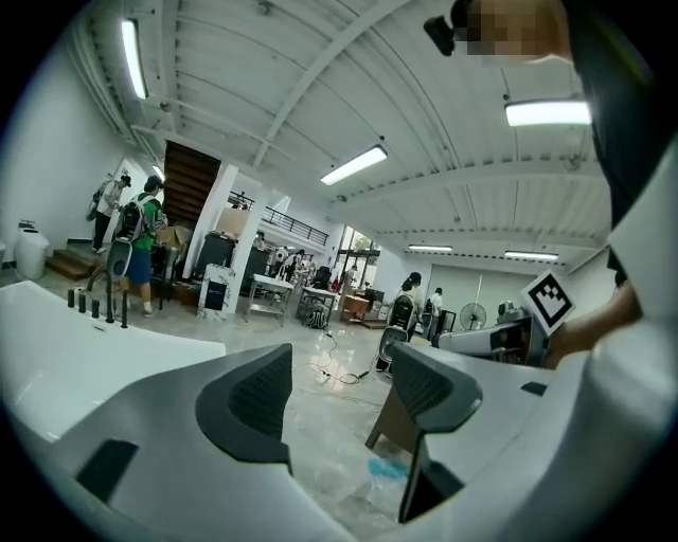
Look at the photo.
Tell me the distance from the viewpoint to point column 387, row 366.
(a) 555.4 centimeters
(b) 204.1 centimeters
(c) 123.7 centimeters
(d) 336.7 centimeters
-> (b) 204.1 centimeters
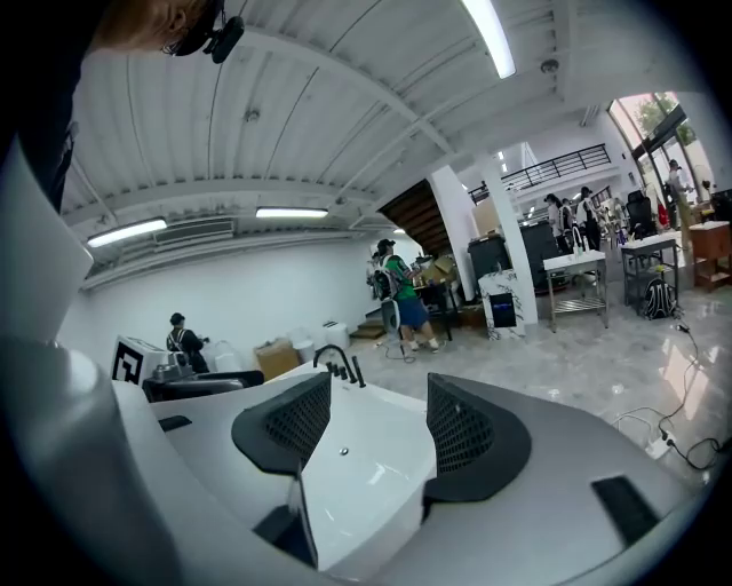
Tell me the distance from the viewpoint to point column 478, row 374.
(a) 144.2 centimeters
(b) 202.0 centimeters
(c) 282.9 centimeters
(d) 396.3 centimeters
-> (a) 144.2 centimeters
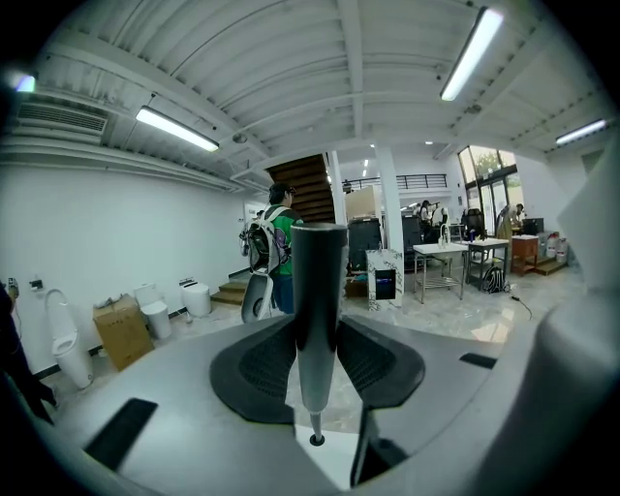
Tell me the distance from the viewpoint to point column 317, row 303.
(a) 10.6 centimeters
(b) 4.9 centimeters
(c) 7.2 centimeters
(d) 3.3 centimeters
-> (c) 7.2 centimeters
